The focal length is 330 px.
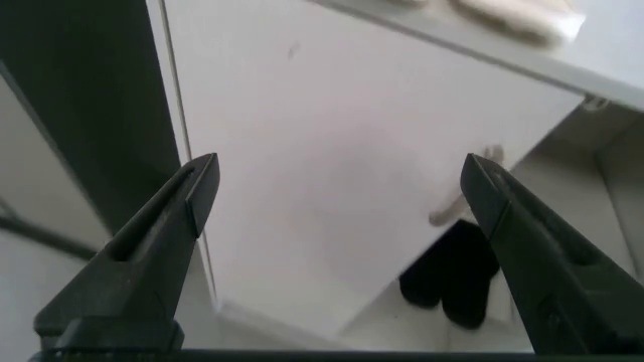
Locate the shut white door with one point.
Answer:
(301, 131)

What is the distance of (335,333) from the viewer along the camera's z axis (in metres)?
0.641
